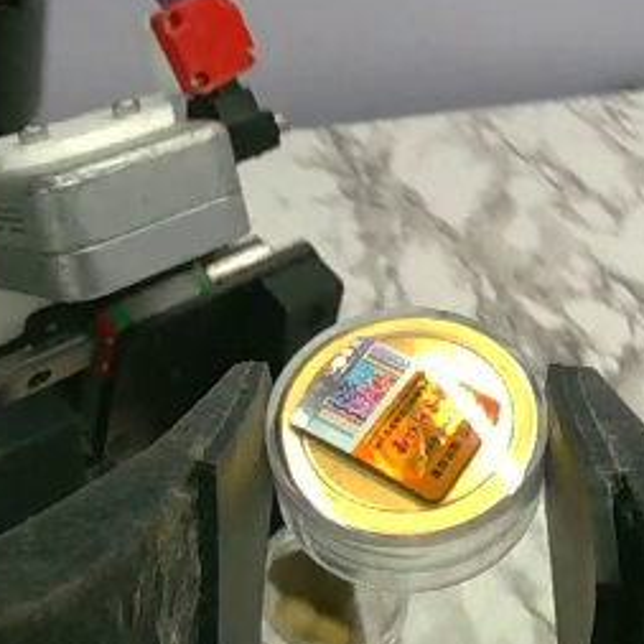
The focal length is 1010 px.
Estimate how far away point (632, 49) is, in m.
0.997
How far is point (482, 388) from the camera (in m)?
0.142
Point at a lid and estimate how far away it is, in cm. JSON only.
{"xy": [362, 523], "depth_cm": 12.7}
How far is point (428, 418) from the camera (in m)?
0.137
